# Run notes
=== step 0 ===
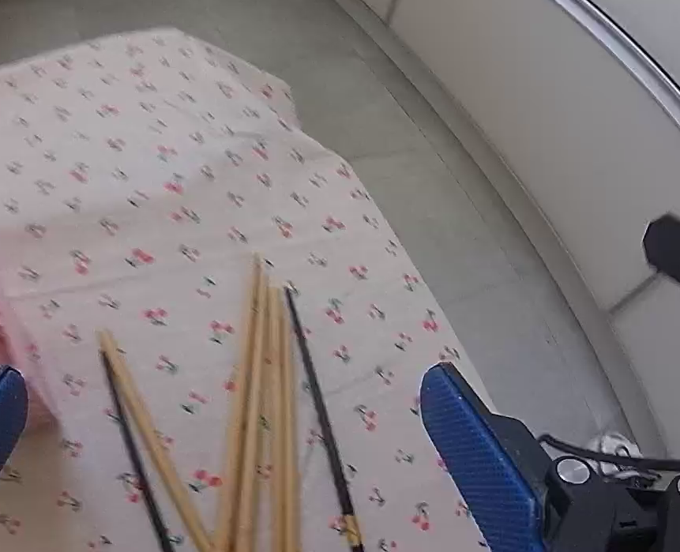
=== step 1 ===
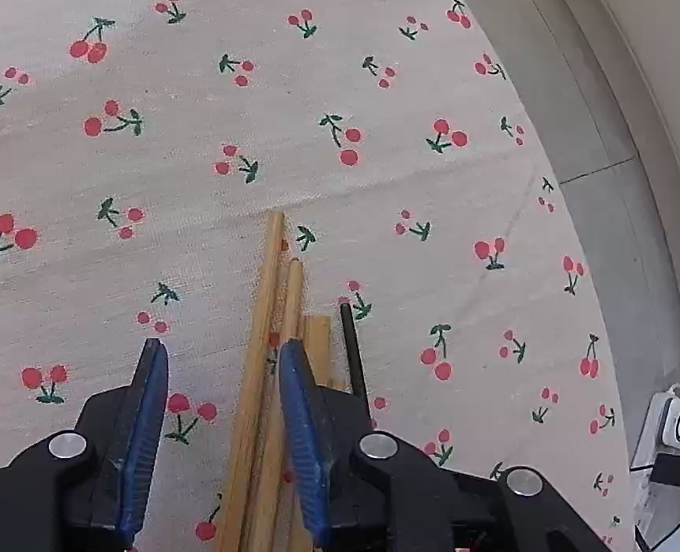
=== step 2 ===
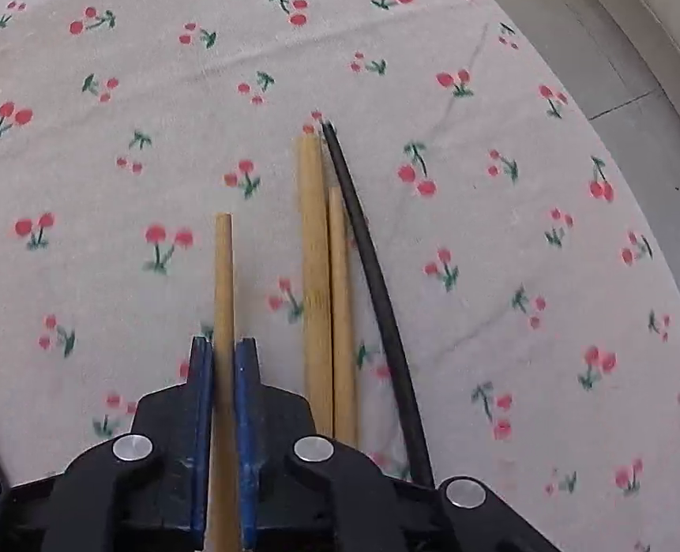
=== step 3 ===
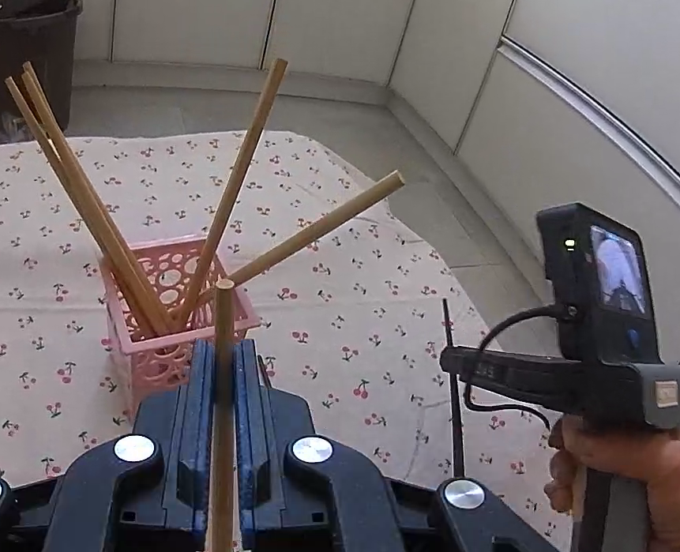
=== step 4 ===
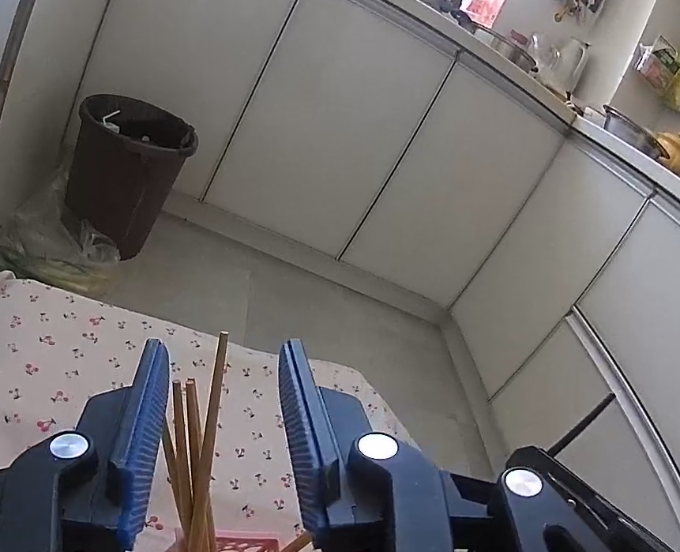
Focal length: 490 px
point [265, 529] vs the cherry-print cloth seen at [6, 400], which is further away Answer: Point [265, 529].
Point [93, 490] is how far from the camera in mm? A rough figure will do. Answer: 70 mm from the camera.
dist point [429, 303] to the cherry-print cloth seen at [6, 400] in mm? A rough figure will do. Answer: Just about 1271 mm.
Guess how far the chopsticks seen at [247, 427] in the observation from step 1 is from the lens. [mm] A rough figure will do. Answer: I'd say 135 mm.
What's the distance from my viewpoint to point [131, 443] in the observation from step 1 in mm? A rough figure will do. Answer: Maybe 78 mm.
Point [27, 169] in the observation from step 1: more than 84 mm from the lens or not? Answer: Yes.
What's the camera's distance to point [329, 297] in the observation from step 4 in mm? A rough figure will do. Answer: Around 1355 mm.
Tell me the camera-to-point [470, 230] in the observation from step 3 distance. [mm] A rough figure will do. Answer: It's 1114 mm away.
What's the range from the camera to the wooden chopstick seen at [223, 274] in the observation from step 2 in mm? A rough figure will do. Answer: Around 131 mm.
